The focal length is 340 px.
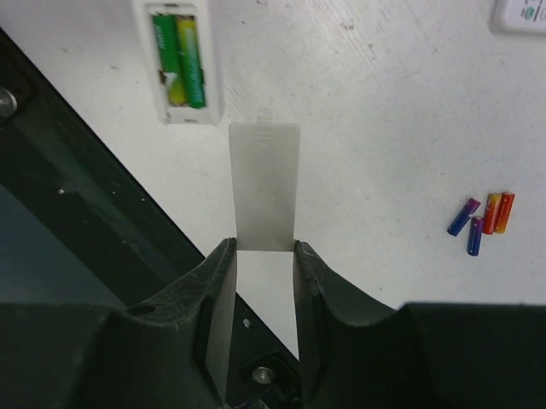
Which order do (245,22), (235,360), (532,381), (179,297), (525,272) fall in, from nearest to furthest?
1. (532,381)
2. (179,297)
3. (245,22)
4. (525,272)
5. (235,360)

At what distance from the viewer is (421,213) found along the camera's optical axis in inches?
13.99

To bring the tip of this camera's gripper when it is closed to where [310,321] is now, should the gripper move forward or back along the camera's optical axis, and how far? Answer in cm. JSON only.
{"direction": "back", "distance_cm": 6.9}

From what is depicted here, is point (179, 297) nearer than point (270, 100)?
Yes

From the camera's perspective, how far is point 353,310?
7.1 cm

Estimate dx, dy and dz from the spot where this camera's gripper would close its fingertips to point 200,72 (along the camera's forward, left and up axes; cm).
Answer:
(2.0, 3.3, 8.5)

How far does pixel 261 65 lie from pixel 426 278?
0.294 metres

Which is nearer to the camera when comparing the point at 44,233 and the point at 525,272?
the point at 525,272

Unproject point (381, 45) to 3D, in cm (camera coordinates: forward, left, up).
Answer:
(30.0, -9.9, 14.2)

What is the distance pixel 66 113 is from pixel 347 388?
1.307 ft

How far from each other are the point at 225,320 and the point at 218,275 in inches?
0.57

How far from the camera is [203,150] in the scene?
35.4 centimetres

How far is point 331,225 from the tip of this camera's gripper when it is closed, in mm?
233

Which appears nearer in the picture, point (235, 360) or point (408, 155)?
point (408, 155)

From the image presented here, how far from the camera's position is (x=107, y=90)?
1.117ft

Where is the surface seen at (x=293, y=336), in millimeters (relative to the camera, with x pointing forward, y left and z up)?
(436, -28, -173)

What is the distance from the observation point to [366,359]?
0.154ft

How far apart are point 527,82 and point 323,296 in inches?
13.17

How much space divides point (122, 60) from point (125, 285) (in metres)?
0.269

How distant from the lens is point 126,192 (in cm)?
38.2

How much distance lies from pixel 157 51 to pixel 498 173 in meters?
0.332

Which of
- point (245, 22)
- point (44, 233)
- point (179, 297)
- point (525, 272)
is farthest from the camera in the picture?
point (44, 233)

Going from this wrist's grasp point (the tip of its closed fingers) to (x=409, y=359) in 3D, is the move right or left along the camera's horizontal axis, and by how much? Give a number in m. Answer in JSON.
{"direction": "right", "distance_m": 0.017}

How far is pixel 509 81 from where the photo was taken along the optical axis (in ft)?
0.983

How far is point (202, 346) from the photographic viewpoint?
6.5 centimetres

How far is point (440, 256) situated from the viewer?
1.220 feet

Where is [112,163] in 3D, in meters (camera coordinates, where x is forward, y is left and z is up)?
(0.371, 0.177, 0.045)
